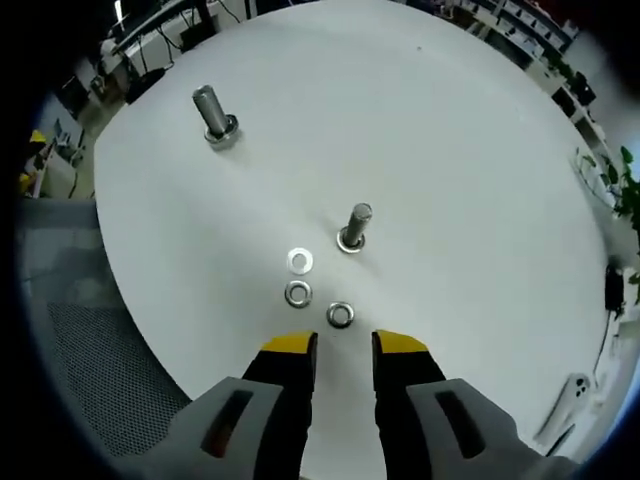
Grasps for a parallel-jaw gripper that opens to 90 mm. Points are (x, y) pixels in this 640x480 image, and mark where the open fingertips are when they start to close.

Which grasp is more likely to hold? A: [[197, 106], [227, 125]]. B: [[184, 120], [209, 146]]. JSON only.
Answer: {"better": "A", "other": "slips"}

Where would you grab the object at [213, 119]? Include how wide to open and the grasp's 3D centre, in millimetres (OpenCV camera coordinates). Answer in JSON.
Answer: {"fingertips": [[190, 126], [237, 102]], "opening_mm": 49, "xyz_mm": [-111, -113, 141]}

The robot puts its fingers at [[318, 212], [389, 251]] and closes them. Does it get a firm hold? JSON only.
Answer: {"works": true}

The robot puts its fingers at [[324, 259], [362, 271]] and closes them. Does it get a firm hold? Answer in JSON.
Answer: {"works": false, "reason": "misses"}

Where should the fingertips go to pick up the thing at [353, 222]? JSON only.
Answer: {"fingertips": [[336, 224], [372, 236]]}

